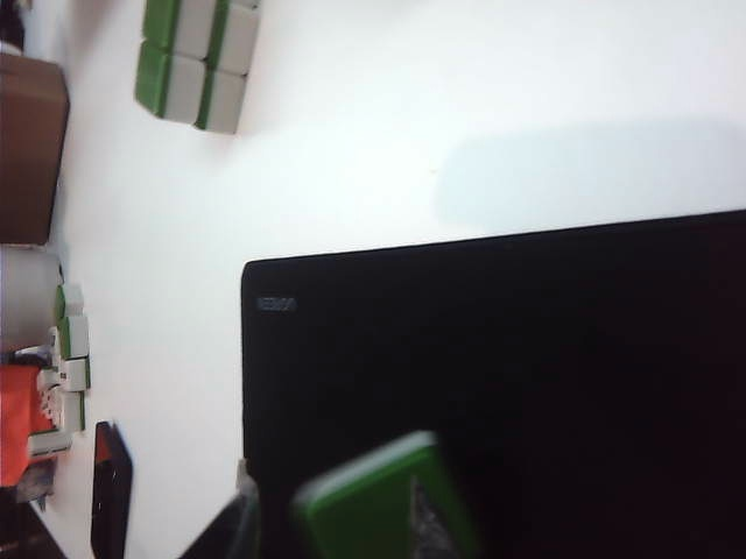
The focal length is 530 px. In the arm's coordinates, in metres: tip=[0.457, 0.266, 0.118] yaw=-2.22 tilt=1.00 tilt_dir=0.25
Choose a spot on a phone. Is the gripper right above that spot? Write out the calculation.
Phone: at (112, 465)
Going straight down, the gripper lands at: (565, 420)
Offset right in the picture ≈ -0.425 m
Offset up in the picture ≈ -0.130 m
Picture right, in the arm's axes = (cos(yaw), sin(yaw)) = (cos(-2.22), sin(-2.22)) = (-0.605, -0.797)
Picture up, in the arm's axes = (-sin(yaw), cos(yaw)) = (0.797, -0.605)
Move = offset right × picture right + offset up × picture up = -0.425 × (-0.605, -0.797) + (-0.130) × (0.797, -0.605) = (0.154, 0.417) m
Target = tip + move = (0.457, 0.266) + (0.154, 0.417) = (0.611, 0.683) m
Length of the move = √(0.154² + 0.417²) = 0.445 m
Lined up (within 0.02 m)? 0.445 ≥ 0.02, so no
